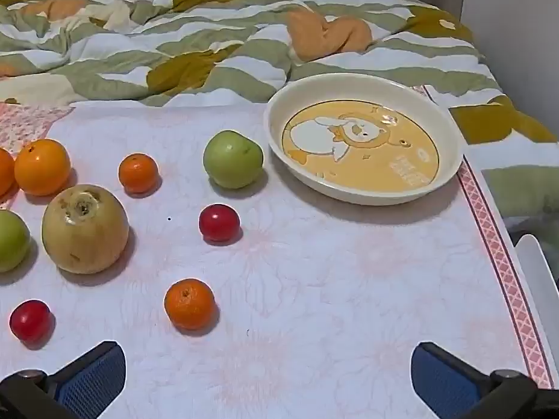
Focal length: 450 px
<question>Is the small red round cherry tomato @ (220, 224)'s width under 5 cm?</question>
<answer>yes</answer>
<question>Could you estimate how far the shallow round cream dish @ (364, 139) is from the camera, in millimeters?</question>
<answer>About 455 mm from the camera.</answer>
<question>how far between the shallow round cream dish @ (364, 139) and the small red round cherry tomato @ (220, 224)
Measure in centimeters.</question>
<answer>Around 19.1 cm, point to point.</answer>
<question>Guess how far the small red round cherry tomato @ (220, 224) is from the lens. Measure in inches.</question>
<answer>About 14.3 in from the camera.</answer>
